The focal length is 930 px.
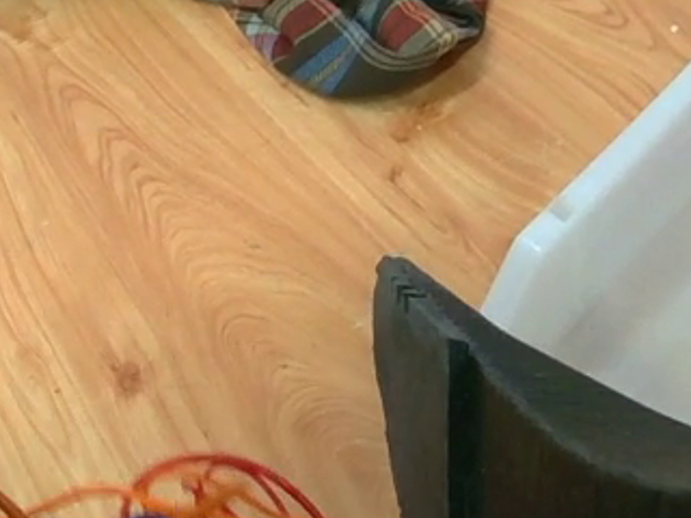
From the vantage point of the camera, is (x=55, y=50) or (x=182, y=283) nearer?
(x=182, y=283)

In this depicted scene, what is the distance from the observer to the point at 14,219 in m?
0.426

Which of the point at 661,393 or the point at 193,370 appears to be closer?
the point at 661,393

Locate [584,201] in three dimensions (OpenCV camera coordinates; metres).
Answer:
(0.071, -0.018, 0.294)

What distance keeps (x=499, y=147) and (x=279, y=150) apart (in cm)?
9.7

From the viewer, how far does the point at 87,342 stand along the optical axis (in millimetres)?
387

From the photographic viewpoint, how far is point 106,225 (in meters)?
0.416

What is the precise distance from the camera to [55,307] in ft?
1.305

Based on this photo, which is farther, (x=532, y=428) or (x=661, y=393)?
(x=661, y=393)

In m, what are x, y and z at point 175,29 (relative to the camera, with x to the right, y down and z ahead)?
(-0.089, -0.121, 0.471)

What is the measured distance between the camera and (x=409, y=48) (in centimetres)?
39.8

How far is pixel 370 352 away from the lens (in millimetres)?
367

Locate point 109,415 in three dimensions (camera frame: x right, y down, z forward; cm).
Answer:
(-9.5, 6.2, 36.9)

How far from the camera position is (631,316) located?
1.176 ft

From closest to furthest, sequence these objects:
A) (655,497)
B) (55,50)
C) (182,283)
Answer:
(655,497) < (182,283) < (55,50)

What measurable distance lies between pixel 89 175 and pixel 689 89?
262 mm

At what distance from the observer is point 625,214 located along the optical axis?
322mm

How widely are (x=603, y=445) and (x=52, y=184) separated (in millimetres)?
391

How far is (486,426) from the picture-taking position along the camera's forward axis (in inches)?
3.67

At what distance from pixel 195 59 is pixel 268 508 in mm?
227

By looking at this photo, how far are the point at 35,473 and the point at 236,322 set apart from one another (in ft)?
0.324

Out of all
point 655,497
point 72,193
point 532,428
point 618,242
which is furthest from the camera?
point 72,193

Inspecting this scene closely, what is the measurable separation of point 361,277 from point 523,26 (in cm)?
14.7
